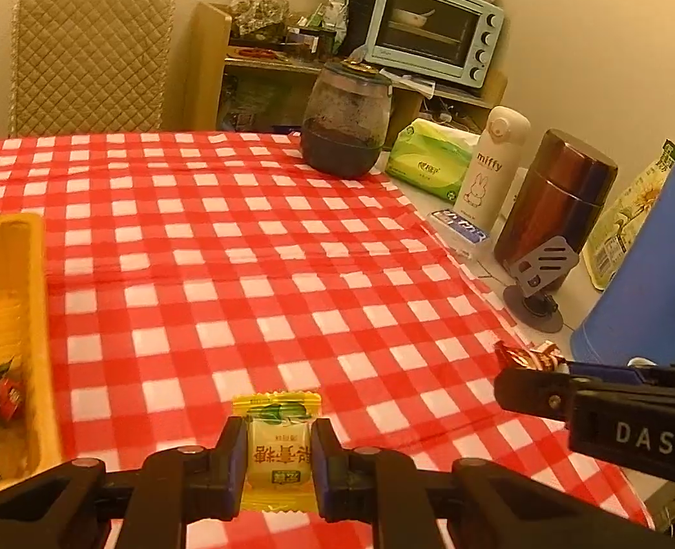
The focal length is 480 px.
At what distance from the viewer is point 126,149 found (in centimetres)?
64.4

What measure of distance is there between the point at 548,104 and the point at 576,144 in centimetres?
85.3

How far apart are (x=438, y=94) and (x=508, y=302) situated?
3.268 ft

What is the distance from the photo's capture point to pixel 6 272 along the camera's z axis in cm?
35.5

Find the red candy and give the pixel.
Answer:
(529, 355)

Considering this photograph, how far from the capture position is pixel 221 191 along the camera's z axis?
0.600m

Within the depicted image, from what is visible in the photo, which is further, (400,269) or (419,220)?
(419,220)

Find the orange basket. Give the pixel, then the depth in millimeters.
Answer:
(32, 291), 289 millimeters

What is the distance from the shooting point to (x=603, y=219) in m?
0.758

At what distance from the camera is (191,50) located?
1.307m

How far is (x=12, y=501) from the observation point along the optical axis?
6.6cm

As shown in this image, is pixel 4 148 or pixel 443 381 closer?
pixel 443 381

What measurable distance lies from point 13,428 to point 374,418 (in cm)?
26.9

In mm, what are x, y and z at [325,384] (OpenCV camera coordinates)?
(-9, 89, 386)

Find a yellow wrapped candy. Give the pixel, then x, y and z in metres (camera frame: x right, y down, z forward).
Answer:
(278,452), at (-0.017, 0.053, 0.136)

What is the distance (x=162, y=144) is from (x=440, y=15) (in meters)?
1.056

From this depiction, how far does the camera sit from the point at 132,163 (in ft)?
2.025

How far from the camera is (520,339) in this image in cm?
50.6

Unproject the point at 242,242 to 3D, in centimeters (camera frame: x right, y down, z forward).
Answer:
(-10.3, -3.6, 52.0)

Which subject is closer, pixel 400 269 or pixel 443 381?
pixel 443 381
